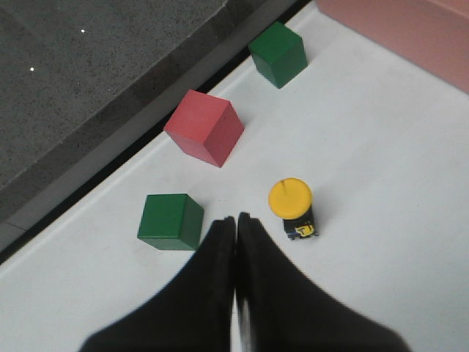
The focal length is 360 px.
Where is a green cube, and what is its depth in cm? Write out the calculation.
Position in the image: (171, 218)
Endpoints: (142, 217), (201, 225)
Apparent span = √((201 - 142)² + (225 - 217)²) = 60 px
True span ≈ 6.4 cm
Depth = focal length × true span / apparent span = 360 × 6.4 / 60 = 38.4 cm
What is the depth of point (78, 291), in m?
0.419
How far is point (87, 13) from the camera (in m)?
0.513
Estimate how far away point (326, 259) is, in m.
0.349
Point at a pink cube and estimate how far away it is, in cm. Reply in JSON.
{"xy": [206, 127], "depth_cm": 39.3}
